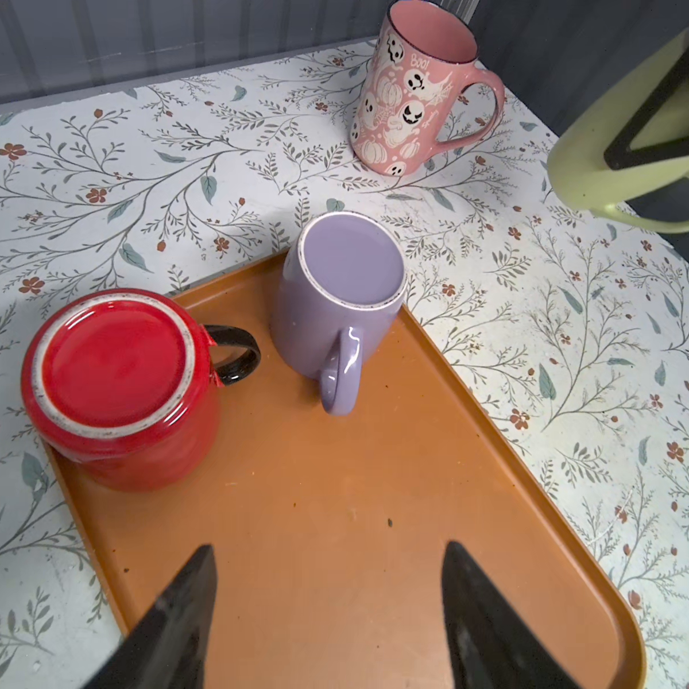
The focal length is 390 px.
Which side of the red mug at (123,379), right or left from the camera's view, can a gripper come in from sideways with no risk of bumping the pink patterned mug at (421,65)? left
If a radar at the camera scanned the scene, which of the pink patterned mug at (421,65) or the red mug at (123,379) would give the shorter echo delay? the red mug
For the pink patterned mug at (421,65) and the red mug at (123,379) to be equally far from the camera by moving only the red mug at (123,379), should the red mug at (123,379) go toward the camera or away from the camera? away from the camera
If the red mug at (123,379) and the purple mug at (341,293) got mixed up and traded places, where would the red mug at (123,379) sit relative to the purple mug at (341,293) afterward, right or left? right
